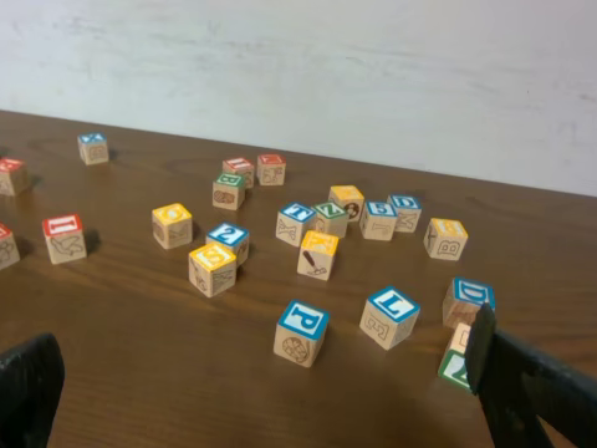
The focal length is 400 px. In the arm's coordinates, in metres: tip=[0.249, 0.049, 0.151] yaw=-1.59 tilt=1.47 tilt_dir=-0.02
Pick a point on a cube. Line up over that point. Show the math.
Cube: pixel (300, 331)
Going straight down, the gripper lands: below the picture
Offset right in the picture ≈ 0.032 m
Offset up in the picture ≈ 0.140 m
Picture right, in the arm's axes = (cos(yaw), sin(yaw)) = (cos(-1.59), sin(-1.59)) = (-0.019, -1.000)
Picture up, in the arm's axes = (-sin(yaw), cos(yaw)) = (1.000, -0.019)
Move = offset right · picture right + offset up · picture up = 0.032 · (-0.019, -1.000) + 0.140 · (1.000, -0.019) = (0.139, -0.035) m
New position = tip + move = (0.249, 0.049) + (0.139, -0.035) = (0.388, 0.014) m
Length of the move = √(0.139² + (-0.035)²) = 0.143 m
Lined up already (within 0.02 m)? 0.143 ≥ 0.02, so no
